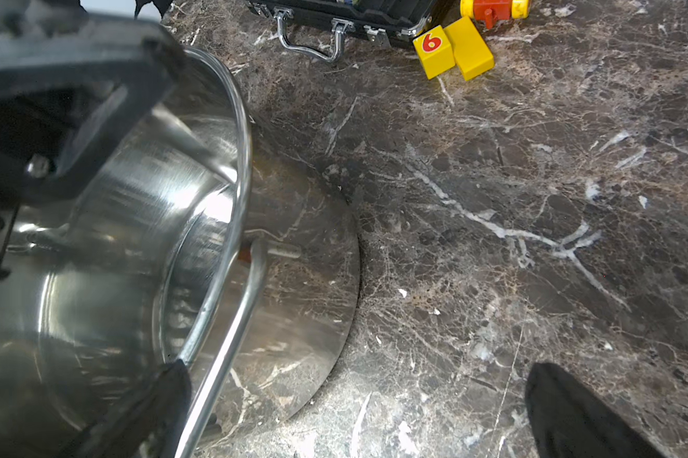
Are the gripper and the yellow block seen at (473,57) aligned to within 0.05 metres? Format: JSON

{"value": false}

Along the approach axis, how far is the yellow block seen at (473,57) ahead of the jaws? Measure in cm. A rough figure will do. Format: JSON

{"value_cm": 28}

